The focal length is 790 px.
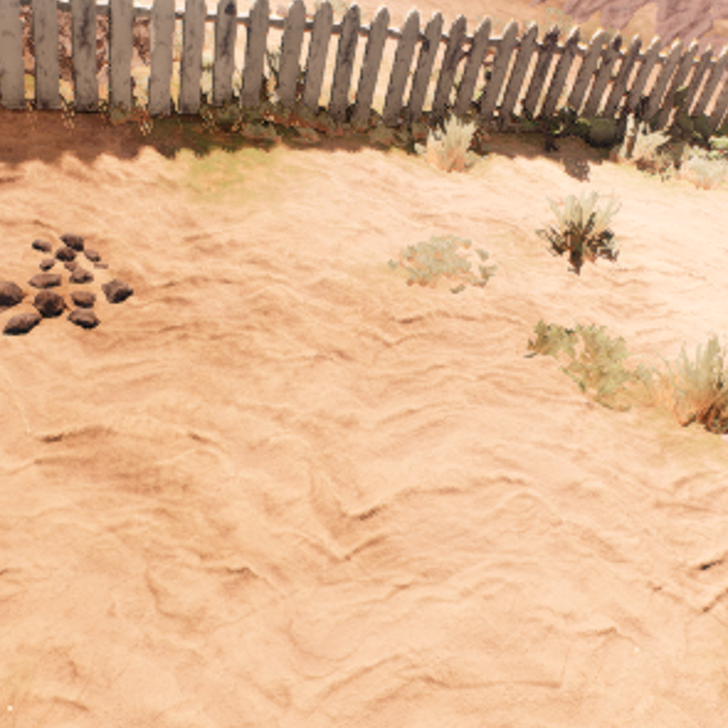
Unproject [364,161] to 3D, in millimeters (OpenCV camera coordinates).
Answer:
(-4, -1502, 6143)

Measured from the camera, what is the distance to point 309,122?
6.37m

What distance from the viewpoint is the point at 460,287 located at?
15.8 ft

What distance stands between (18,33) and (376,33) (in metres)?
2.65

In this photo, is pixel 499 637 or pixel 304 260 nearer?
pixel 499 637

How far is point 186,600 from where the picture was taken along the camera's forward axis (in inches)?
112

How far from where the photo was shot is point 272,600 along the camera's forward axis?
9.73ft

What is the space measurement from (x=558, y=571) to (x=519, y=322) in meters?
1.91

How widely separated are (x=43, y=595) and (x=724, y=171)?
6978 millimetres

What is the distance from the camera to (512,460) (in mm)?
3592

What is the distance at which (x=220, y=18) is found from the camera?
228 inches

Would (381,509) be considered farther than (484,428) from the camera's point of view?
No

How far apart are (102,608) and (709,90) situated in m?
8.13

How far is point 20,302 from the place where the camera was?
4146 millimetres

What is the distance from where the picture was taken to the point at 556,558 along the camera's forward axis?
10.2 ft

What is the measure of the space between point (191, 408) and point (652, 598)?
2205 mm

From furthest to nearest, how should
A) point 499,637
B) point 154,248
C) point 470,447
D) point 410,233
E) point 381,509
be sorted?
1. point 410,233
2. point 154,248
3. point 470,447
4. point 381,509
5. point 499,637

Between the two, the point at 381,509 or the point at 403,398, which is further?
the point at 403,398

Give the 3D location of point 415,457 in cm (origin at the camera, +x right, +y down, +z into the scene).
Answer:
(23, 44, 357)

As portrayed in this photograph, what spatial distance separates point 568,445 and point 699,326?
1953 millimetres

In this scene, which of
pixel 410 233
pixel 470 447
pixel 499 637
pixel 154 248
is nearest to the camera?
pixel 499 637

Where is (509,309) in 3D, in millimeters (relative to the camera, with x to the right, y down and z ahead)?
(864, -300, 4756)

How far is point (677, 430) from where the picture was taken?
13.4ft
